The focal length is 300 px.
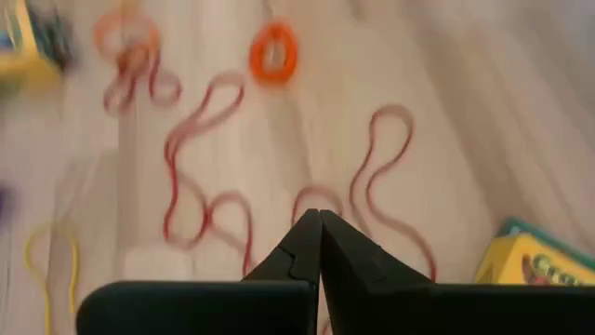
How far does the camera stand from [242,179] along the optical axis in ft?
0.708

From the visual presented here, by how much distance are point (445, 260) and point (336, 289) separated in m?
0.141

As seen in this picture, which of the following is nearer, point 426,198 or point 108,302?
point 108,302

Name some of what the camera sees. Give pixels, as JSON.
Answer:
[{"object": "rubber bands", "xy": [201, 201]}]

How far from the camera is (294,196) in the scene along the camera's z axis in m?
0.209

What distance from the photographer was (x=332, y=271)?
0.269 ft

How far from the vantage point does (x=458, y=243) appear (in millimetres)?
192

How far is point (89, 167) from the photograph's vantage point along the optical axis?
0.226 metres

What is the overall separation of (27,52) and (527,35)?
1.330 ft

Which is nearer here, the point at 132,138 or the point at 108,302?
the point at 108,302

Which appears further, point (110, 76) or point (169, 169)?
point (110, 76)

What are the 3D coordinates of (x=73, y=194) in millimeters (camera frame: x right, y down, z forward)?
(-162, 18, 219)

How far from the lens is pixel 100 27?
0.913 ft

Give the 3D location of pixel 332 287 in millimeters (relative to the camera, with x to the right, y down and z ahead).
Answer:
(10, 32, 83)

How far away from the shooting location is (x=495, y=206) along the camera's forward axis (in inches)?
7.86

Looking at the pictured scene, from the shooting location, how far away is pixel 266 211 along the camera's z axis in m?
0.206

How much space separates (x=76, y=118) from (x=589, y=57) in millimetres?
415

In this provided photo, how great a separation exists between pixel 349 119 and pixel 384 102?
0.103 ft
